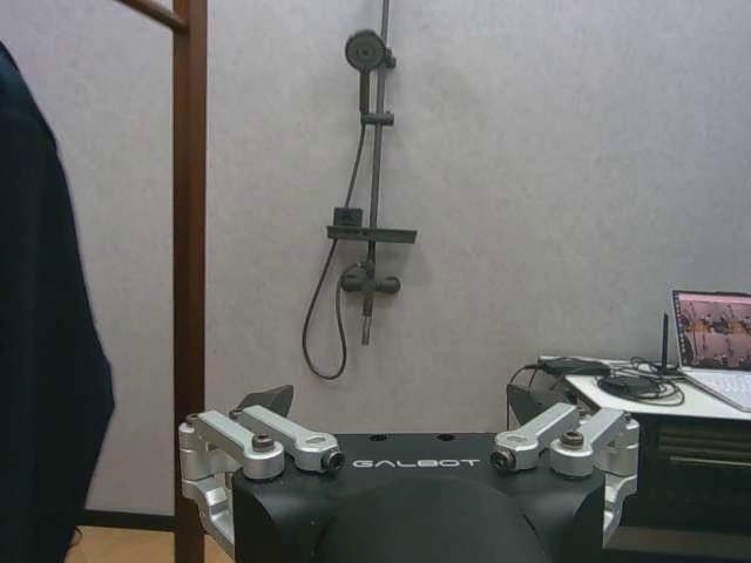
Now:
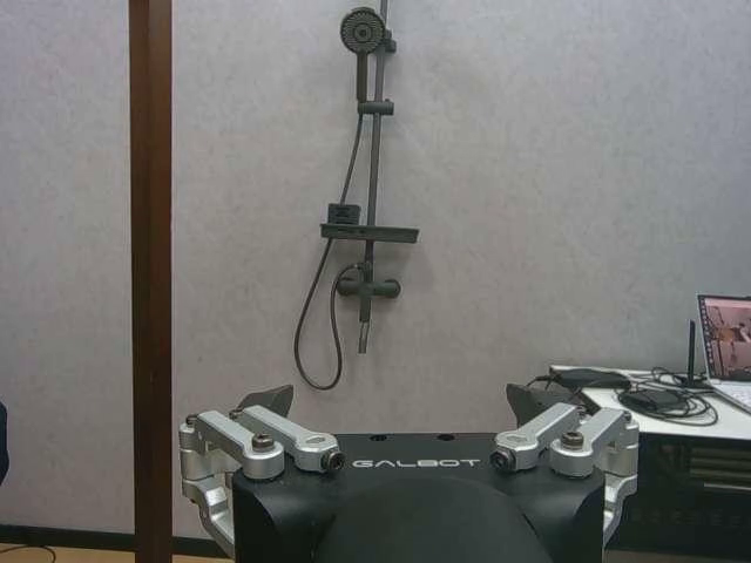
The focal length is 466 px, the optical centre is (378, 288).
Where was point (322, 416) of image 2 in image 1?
[327, 405]
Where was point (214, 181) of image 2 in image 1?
[228, 186]
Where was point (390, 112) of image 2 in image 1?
[390, 122]
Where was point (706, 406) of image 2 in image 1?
[675, 389]
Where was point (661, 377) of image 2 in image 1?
[639, 365]
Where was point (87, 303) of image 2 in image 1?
[110, 299]
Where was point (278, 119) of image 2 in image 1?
[287, 129]
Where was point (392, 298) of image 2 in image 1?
[393, 294]
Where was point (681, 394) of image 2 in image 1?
[654, 380]
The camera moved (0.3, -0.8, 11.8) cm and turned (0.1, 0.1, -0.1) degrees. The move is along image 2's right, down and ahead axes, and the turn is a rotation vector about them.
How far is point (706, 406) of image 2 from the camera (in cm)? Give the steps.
Same point in image 1: (675, 389)
Lens distortion: small
Without the rotation = (675, 389) rotated by (-0.1, -0.1, 0.1) degrees = (674, 390)
Parallax in x = 674 - 706 = -32 px
Pixels from centre = 674 - 378 = 296 px
Depth = (focal length × move right - pixels from centre × move ahead) / parallax = (466 × 0.3 - 296 × 11.8) / (-32) = (139.8 - 3492.8) / (-32) = -3353 / (-32) = 104.8 cm
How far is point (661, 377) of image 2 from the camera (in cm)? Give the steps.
Same point in image 1: (639, 365)
Lens distortion: small
Without the rotation = (639, 365) rotated by (-0.1, -0.1, 0.1) degrees = (638, 366)
Parallax in x = 638 - 661 = -23 px
Pixels from centre = 638 - 378 = 260 px
Depth = (focal length × move right - pixels from centre × move ahead) / parallax = (466 × 0.3 - 260 × 11.8) / (-23) = (139.8 - 3068) / (-23) = -2928.2 / (-23) = 127.3 cm
